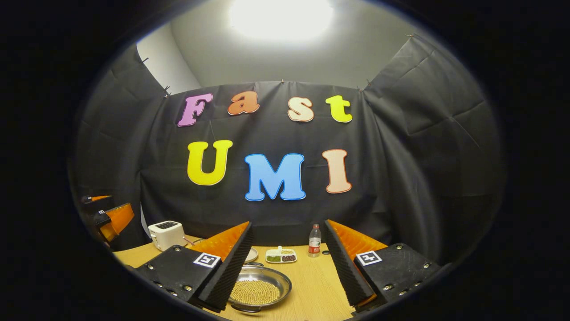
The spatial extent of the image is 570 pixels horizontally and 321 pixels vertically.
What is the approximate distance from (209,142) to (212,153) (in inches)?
3.89

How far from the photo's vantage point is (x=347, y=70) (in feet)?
6.071

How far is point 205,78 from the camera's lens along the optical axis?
2135 mm

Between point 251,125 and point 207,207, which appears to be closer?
point 207,207

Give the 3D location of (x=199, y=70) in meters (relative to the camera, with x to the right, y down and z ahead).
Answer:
(-1.726, -2.125, 1.874)

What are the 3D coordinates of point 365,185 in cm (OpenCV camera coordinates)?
(51.5, 16.1, 82.0)

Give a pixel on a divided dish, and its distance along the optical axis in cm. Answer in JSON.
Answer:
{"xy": [281, 255], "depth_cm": 60.9}

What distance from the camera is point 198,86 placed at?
2325mm

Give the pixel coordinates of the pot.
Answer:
(258, 290)

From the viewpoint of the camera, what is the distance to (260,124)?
2.974 ft

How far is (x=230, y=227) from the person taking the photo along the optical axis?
0.755m

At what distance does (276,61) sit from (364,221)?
8.962ft

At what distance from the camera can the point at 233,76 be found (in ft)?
7.246

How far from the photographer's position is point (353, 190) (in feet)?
2.687

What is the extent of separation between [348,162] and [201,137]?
1019 mm

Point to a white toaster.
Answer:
(167, 234)

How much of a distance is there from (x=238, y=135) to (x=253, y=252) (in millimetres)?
818

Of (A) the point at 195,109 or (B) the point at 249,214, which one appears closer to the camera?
(B) the point at 249,214

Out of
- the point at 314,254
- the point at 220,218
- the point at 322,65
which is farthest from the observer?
the point at 322,65

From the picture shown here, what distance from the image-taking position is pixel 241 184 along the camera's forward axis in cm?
81.5

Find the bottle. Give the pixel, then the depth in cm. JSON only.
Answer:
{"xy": [314, 240], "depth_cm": 59.9}
